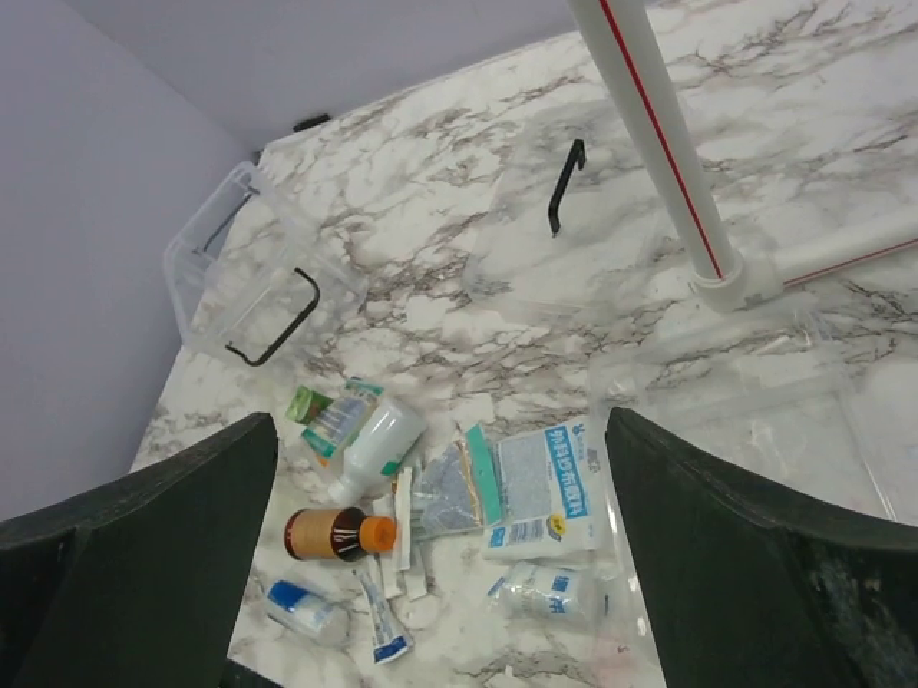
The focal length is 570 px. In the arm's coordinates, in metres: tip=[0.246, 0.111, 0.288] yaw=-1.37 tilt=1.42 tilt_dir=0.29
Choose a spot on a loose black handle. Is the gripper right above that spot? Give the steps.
Loose black handle: pixel (561, 187)
Spot straight below the gripper: (689, 563)
Error right in the image ≈ -0.030 m
Error up in the image ≈ 0.292 m
Image right, in the arm's axes = (cos(yaw), sin(yaw)) = (cos(-1.37), sin(-1.37)) = (0.199, -0.980)
Image up, in the arm's axes = (-sin(yaw), cos(yaw)) = (0.980, 0.199)
Move = error right × image right + error up × image up = -0.030 × (0.199, -0.980) + 0.292 × (0.980, 0.199) = (0.280, 0.088) m
New position = tip + move = (0.246, 0.111) + (0.280, 0.088) = (0.526, 0.199) m
Distance to move = √(0.280² + 0.088²) = 0.294 m
Lined up (within 0.02 m)? 0.294 ≥ 0.02, so no
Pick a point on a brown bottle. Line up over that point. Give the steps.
Brown bottle: pixel (327, 533)
Spot straight below the gripper: (689, 563)
Error right in the image ≈ -0.272 m
Error up in the image ≈ 0.043 m
Image right, in the arm's axes = (cos(yaw), sin(yaw)) = (cos(-1.37), sin(-1.37)) = (0.199, -0.980)
Image up, in the arm's axes = (-sin(yaw), cos(yaw)) = (0.980, 0.199)
Move = error right × image right + error up × image up = -0.272 × (0.199, -0.980) + 0.043 × (0.980, 0.199) = (-0.012, 0.275) m
New position = tip + move = (0.246, 0.111) + (-0.012, 0.275) = (0.234, 0.386) m
Distance to move = √((-0.012)² + 0.275²) = 0.275 m
Lined up before the move (within 0.02 m)? 0.275 ≥ 0.02, so no
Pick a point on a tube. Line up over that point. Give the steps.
Tube: pixel (380, 631)
Spot straight below the gripper: (689, 563)
Error right in the image ≈ -0.241 m
Error up in the image ≈ -0.030 m
Image right, in the arm's axes = (cos(yaw), sin(yaw)) = (cos(-1.37), sin(-1.37)) = (0.199, -0.980)
Image up, in the arm's axes = (-sin(yaw), cos(yaw)) = (0.980, 0.199)
Move = error right × image right + error up × image up = -0.241 × (0.199, -0.980) + (-0.030) × (0.980, 0.199) = (-0.077, 0.230) m
New position = tip + move = (0.246, 0.111) + (-0.077, 0.230) = (0.169, 0.341) m
Distance to move = √((-0.077)² + 0.230²) = 0.243 m
Lined up before the move (within 0.02 m)? 0.243 ≥ 0.02, so no
